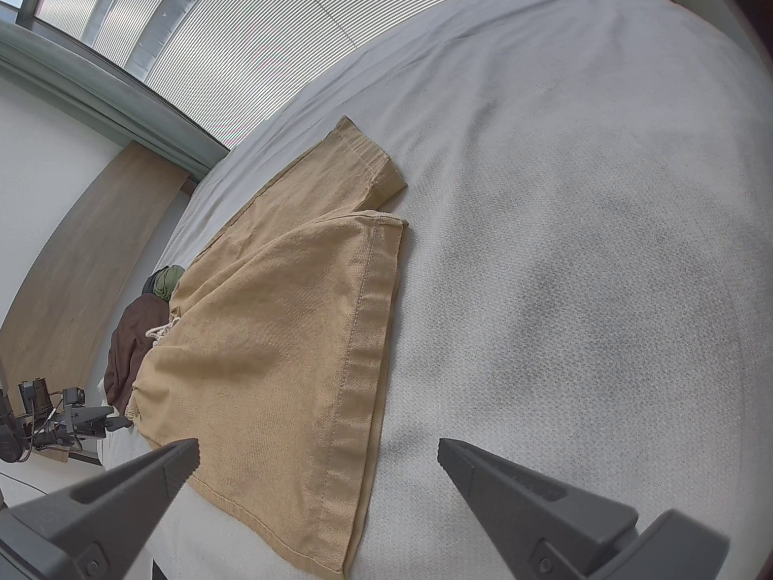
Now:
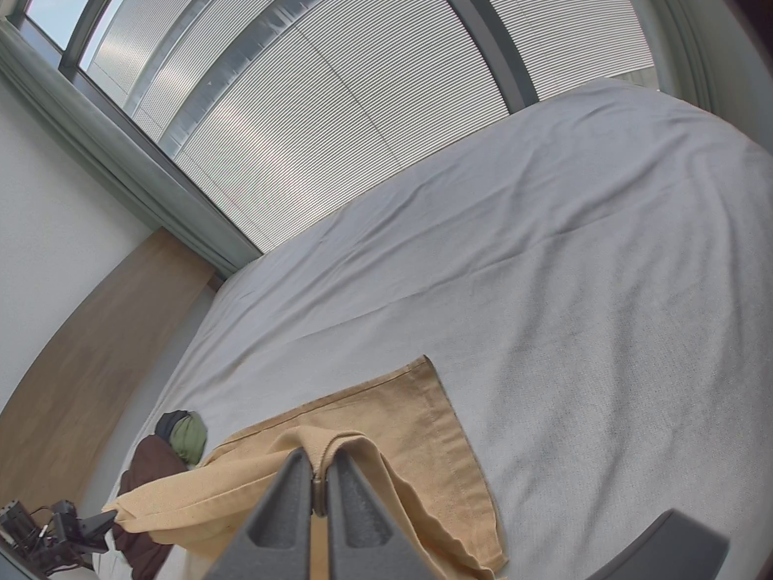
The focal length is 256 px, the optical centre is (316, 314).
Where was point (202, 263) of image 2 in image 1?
[175, 169]
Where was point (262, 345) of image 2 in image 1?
[229, 192]
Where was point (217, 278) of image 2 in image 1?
[191, 181]
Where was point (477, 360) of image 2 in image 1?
[383, 109]
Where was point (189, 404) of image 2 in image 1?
[170, 264]
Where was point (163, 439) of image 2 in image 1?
[148, 292]
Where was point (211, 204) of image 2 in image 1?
[178, 110]
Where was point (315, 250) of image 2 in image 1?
[276, 122]
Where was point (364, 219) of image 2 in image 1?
[318, 87]
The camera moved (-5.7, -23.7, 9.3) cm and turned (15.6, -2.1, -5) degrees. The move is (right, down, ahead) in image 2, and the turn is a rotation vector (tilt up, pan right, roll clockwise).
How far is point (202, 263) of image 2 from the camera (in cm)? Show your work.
Match in image 1: (175, 169)
Lens distortion: too large to triangulate
Depth ≈ 133.1 cm
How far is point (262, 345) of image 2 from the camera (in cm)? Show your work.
Match in image 1: (229, 192)
Lens distortion: too large to triangulate
Depth ≈ 61.1 cm
